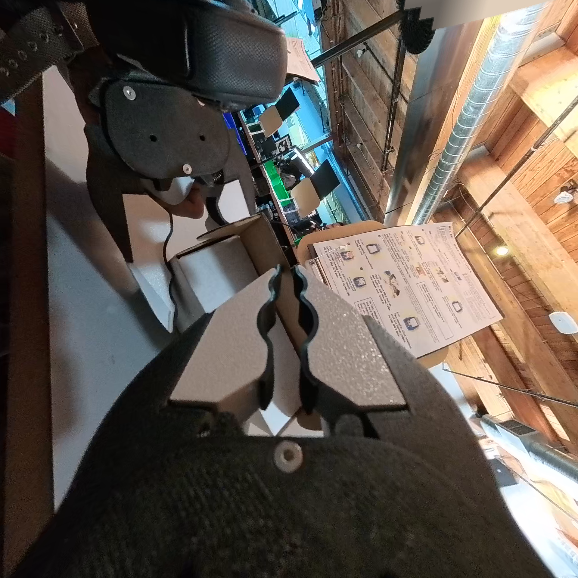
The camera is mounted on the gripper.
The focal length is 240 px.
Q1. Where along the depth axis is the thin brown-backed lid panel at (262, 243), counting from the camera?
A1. 0.166 metres.

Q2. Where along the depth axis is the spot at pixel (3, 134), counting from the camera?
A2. 0.637 metres.

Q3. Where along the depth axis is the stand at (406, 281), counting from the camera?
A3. 0.526 metres.

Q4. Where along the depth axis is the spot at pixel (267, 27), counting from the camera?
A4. 0.081 metres.

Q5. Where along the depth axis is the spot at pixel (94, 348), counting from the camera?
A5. 0.161 metres.

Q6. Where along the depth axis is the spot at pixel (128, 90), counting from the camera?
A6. 0.125 metres.

